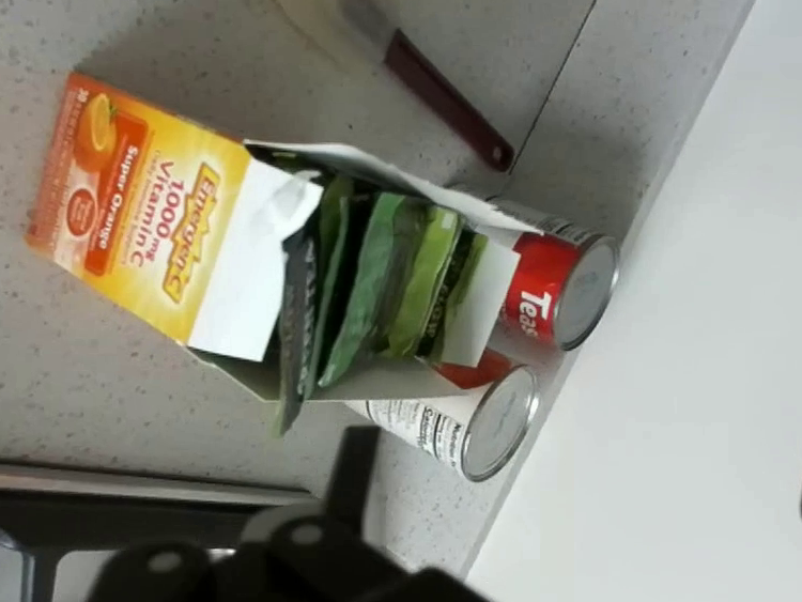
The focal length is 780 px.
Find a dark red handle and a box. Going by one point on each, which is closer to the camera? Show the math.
Dark red handle: at (406, 61), depth ≈ 41.4 cm
Box: at (168, 214), depth ≈ 25.7 cm
Comparison: 25.7 < 41.4
Closer: box
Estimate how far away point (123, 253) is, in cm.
26.8
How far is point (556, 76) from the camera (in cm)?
54.9
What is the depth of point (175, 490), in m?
0.402
